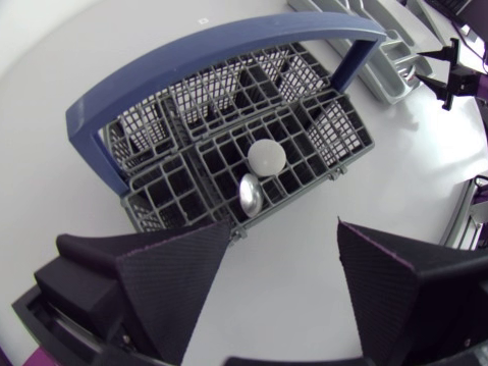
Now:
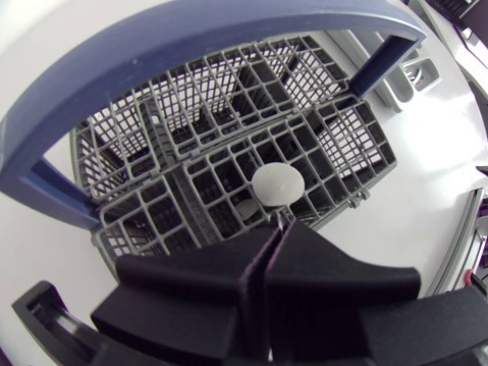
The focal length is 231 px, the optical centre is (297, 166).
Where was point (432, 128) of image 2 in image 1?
[425, 121]
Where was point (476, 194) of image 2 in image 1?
[470, 183]
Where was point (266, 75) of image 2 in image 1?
[260, 77]
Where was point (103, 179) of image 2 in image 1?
[131, 158]
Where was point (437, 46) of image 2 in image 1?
[433, 43]
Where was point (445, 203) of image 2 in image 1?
[439, 191]
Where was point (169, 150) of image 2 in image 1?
[184, 136]
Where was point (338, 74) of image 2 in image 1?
[322, 73]
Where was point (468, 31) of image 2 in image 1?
[466, 27]
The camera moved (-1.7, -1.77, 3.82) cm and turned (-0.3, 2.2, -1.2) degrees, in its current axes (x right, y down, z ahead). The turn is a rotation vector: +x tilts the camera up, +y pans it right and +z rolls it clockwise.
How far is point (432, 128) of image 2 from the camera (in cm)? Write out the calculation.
Same point in image 1: (425, 121)
Lens distortion: too large to triangulate
Estimated depth ≈ 43.6 cm
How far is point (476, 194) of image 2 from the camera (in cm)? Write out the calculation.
Same point in image 1: (470, 183)
Lens distortion: too large to triangulate
Estimated depth ≈ 41.9 cm
